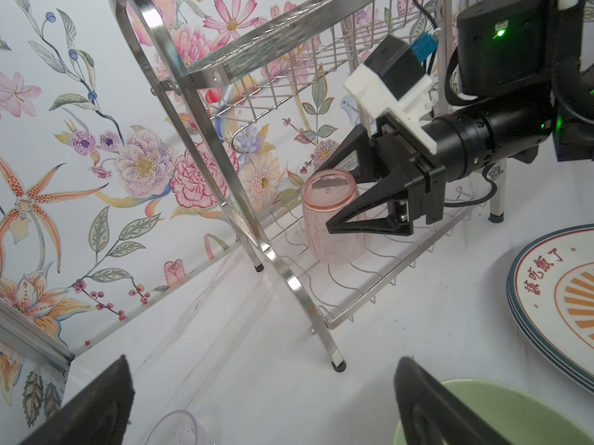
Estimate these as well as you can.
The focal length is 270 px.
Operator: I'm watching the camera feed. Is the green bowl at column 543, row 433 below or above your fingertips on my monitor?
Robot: In the 2D image, the green bowl at column 543, row 433 is below the fingertips.
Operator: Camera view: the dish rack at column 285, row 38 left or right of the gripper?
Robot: Easy: right.
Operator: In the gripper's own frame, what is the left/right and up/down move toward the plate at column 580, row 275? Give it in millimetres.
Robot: The gripper should go 338 millimetres right and 88 millimetres down.
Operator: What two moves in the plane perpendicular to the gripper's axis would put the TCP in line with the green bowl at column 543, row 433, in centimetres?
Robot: It's 17.9 centimetres right and 10.2 centimetres down.
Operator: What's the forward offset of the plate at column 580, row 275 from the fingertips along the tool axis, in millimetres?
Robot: The plate at column 580, row 275 is 165 millimetres ahead.
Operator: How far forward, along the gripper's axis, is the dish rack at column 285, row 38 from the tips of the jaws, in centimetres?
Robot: The dish rack at column 285, row 38 is 13.8 centimetres ahead.
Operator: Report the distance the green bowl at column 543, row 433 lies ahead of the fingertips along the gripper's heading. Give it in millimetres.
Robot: Close to 33 millimetres.
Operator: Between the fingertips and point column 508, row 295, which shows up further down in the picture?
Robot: The fingertips are further down in the picture.
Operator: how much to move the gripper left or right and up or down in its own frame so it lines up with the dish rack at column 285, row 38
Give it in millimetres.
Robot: You'd move 16 millimetres right and 108 millimetres up.
